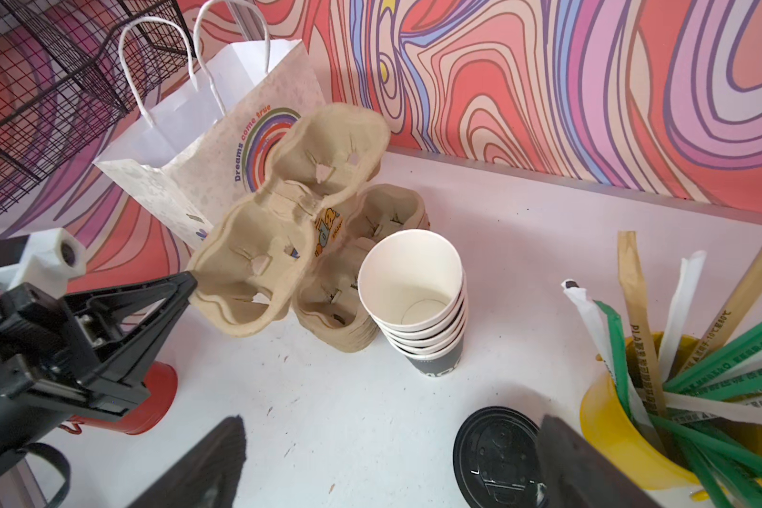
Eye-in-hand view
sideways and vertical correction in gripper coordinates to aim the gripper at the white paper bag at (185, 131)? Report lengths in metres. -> left 0.247 m, up 0.039 m
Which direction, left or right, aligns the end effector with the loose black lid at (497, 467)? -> right
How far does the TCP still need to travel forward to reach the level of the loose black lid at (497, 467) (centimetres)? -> 12.7 cm
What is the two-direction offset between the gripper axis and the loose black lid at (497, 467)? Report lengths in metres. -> right 0.102 m, down 0.221 m
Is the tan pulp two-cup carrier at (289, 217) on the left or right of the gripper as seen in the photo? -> left
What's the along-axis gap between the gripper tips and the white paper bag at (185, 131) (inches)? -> 13.2 in
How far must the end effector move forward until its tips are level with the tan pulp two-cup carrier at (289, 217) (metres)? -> 0.181 m
